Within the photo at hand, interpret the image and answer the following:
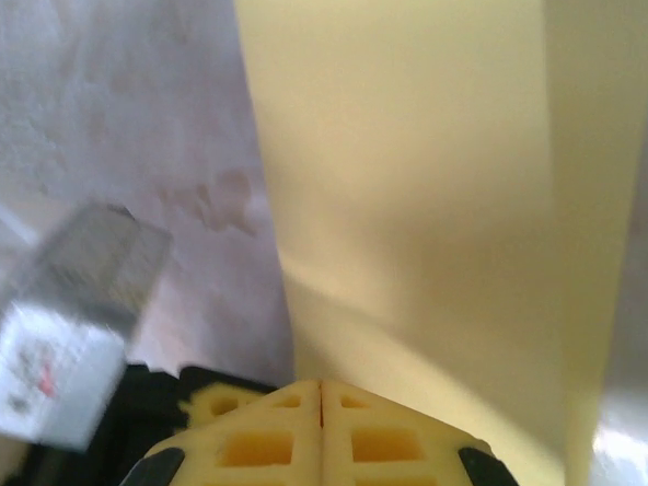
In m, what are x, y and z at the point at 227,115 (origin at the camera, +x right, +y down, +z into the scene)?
(-0.040, -0.053, 0.178)

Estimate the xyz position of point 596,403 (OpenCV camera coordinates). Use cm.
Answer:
(6.4, 3.8, 10.1)

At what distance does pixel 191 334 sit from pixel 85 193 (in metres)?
0.144

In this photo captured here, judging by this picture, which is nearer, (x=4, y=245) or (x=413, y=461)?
(x=413, y=461)

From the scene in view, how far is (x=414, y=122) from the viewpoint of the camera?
0.122m

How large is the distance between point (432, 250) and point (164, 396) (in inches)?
3.73

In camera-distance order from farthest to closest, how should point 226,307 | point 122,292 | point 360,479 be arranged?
point 226,307 > point 122,292 > point 360,479

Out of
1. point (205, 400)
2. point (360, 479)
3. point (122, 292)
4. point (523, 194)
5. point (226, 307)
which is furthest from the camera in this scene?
point (226, 307)

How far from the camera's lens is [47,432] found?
0.285 ft

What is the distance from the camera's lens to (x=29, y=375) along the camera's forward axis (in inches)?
3.16

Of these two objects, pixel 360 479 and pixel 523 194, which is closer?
pixel 360 479

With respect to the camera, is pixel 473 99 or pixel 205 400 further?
pixel 205 400

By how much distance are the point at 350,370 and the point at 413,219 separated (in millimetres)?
59

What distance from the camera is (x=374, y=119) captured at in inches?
5.15

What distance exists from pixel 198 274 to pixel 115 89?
0.407 feet

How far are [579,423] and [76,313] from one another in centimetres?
11.4

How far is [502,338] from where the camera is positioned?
0.114 m

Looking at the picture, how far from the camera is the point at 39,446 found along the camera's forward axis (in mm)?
117

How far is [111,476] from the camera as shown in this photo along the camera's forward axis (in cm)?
11.4

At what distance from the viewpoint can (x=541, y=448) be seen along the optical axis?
111mm

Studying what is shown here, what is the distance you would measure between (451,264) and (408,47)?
2.44 inches

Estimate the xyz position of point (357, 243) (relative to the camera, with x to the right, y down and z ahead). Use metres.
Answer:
(0.011, 0.000, 0.142)

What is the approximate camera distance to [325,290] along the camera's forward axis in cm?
15.4
